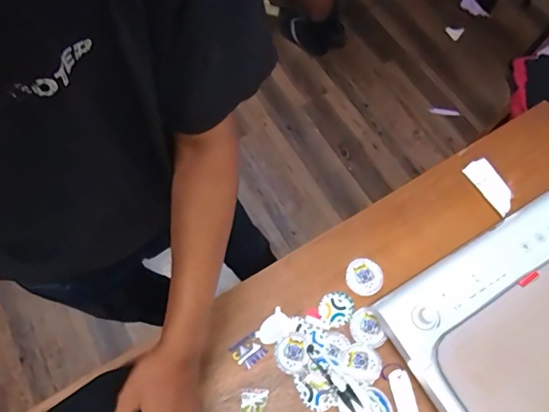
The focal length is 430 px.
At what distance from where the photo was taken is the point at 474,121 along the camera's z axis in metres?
1.797

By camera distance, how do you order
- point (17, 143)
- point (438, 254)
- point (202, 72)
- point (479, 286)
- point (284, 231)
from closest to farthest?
point (17, 143), point (202, 72), point (479, 286), point (438, 254), point (284, 231)

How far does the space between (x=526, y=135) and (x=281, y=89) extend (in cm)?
116.0

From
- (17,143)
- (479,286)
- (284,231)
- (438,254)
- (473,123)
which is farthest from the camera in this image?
(473,123)

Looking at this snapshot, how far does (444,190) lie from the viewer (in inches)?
31.65

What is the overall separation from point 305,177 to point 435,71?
2.552 ft

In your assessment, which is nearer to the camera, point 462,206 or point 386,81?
point 462,206

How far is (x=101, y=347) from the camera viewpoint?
140.9 cm

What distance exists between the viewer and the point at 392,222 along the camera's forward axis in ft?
2.585

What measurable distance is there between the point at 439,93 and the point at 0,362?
193.8 cm

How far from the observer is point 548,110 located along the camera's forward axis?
86.7 cm

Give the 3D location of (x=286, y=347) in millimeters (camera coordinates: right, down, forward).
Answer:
(19, 228, 692)

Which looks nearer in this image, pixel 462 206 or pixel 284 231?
pixel 462 206

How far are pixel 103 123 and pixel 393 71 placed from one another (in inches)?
69.99

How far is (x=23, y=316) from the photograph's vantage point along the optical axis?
1.482m

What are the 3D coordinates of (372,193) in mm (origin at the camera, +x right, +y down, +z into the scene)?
(379, -48, 1660)

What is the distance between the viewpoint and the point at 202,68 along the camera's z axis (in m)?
0.350

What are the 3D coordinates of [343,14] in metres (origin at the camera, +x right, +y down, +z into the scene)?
(0.322, -0.888, 1.997)

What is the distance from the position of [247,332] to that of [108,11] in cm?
54.4

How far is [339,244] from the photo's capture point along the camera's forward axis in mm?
763

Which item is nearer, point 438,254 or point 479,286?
point 479,286

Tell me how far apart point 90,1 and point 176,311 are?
13.10 inches

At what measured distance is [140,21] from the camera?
285 millimetres
